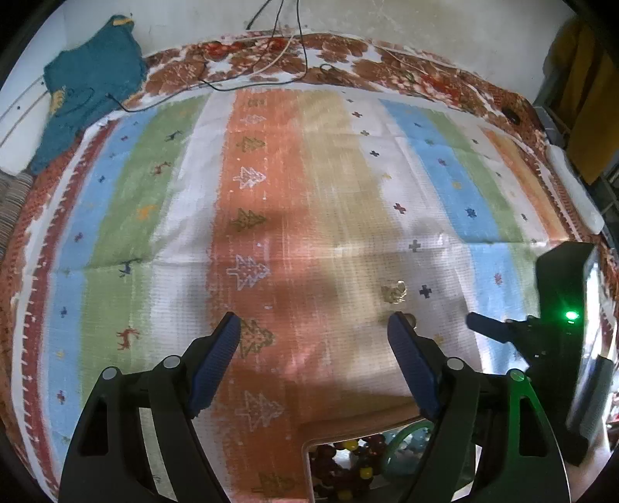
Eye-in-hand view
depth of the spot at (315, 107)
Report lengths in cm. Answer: 38
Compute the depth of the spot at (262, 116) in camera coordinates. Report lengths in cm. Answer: 35
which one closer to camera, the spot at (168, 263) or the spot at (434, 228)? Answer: spot at (168, 263)
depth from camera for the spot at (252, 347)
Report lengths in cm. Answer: 20
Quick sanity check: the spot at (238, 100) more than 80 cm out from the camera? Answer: Nope.
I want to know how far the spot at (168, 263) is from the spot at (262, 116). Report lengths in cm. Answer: 29
